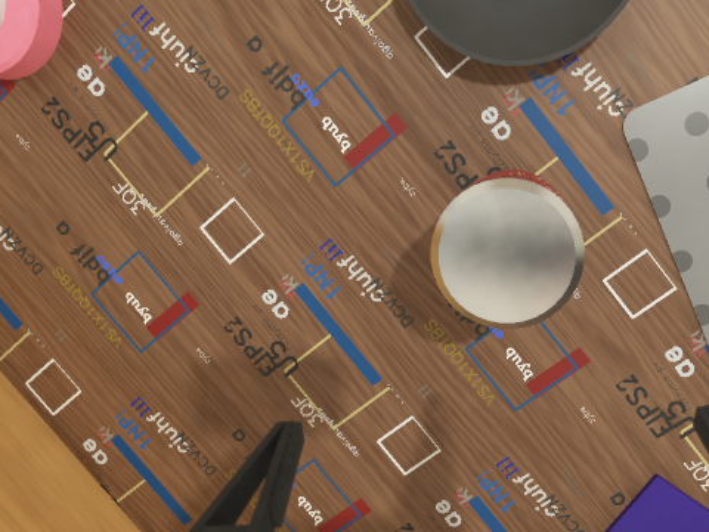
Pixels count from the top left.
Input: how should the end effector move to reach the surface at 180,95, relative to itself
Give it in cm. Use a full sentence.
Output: My fingers reach the surface at 180,95 once I move 17.4 cm left, 0.4 cm up and 30.5 cm forward.
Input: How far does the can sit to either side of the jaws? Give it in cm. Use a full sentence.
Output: To be in line with the can, the fingertips should slide 1.9 cm right.
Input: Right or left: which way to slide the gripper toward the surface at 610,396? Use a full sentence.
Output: With the gripper as reference, the surface at 610,396 sits to the right.
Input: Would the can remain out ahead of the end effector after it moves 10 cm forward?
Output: yes
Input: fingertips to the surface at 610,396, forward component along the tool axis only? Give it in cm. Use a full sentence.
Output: Measured along the approach axis, the fingertips are short of the surface at 610,396 by 21.2 cm.
